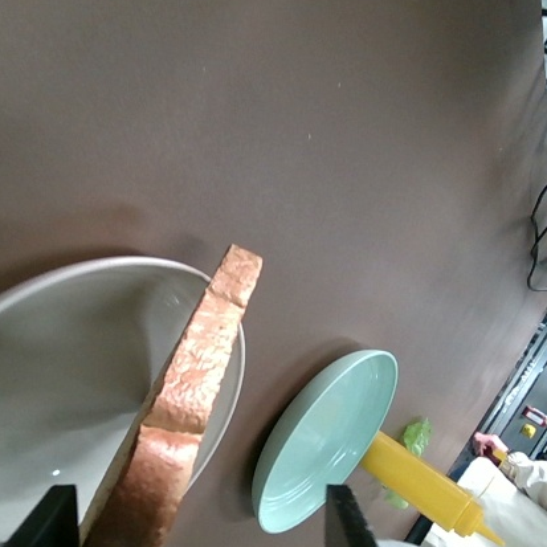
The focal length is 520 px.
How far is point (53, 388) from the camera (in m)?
0.234
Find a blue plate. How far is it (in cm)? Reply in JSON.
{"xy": [323, 435], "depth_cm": 51.3}
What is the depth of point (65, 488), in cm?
15.1
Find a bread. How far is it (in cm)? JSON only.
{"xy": [129, 518], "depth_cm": 13.6}
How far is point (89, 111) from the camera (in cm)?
19.4
